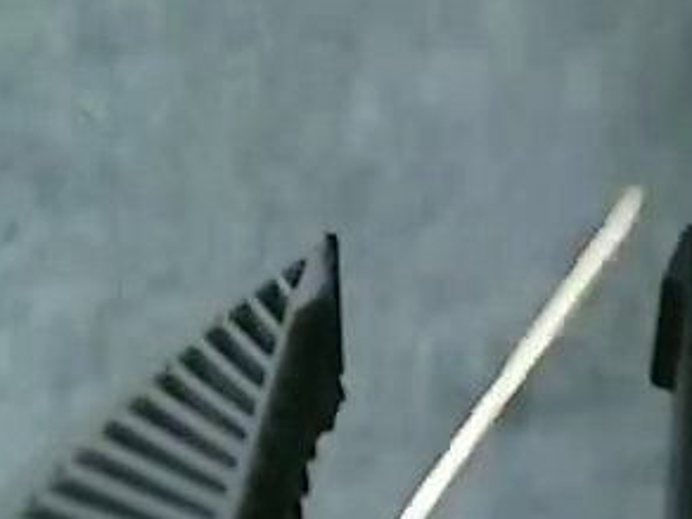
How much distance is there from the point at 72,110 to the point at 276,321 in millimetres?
219

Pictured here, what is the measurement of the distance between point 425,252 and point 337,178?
0.032 meters

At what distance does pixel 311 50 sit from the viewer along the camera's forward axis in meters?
0.304

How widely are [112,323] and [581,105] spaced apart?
0.479 ft

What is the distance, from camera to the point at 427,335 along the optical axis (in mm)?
296

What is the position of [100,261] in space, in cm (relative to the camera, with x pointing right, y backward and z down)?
(-7.0, -31.6, 0.0)

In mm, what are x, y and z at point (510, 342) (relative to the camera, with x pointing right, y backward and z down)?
(45, -290, 23)

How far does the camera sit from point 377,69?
0.299 m

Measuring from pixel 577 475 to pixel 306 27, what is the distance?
14.4 cm

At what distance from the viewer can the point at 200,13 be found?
12.24 inches

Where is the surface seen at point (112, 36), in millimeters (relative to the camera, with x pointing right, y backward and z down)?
(-68, -316, -65)

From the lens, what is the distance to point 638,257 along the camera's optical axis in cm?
28.4

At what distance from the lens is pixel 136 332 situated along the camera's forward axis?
0.314 meters

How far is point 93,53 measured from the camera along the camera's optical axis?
1.042 ft

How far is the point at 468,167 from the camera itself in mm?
294

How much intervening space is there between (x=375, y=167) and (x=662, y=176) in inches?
3.11

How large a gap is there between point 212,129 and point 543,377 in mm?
117

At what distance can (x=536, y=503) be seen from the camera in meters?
0.289
